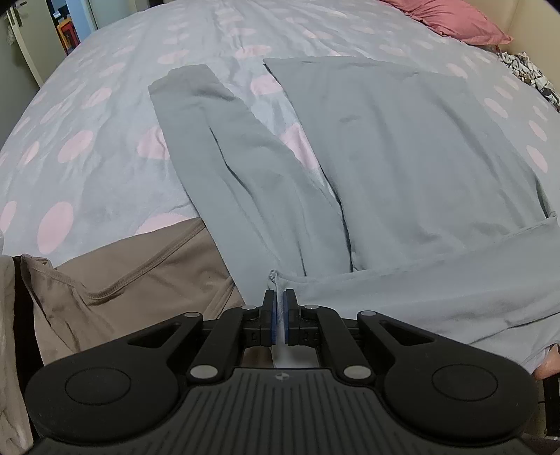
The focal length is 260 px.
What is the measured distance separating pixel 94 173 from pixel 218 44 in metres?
0.385

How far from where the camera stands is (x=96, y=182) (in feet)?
0.874

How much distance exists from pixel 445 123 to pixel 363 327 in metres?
0.384

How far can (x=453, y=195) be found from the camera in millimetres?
256

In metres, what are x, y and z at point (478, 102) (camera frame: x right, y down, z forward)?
(0.408, -0.275, 0.374)

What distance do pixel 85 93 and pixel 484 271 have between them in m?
0.758

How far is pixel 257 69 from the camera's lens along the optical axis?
0.373 m

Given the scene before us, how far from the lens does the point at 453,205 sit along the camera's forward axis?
0.249 metres

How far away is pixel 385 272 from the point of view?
0.621 ft

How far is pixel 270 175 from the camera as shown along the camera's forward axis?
0.855 ft

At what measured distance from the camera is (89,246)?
0.226m

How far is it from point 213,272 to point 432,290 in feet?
0.577

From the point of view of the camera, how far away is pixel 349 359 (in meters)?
0.065

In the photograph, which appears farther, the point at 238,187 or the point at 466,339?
the point at 238,187

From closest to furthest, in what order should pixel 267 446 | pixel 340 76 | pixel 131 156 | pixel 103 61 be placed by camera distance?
pixel 267 446 → pixel 131 156 → pixel 340 76 → pixel 103 61

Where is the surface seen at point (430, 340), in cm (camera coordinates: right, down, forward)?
(4.8, 3.4, 7.0)

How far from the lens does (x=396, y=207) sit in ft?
0.806

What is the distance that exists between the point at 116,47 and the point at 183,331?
2.990 ft

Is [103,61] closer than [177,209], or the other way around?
[177,209]

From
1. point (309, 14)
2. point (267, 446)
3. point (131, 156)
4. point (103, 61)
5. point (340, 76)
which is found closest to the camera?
point (267, 446)

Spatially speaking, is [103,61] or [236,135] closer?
[236,135]

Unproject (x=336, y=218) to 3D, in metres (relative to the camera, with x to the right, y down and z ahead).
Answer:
(0.051, -0.015, 0.239)

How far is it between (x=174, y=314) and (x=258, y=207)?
0.121 meters
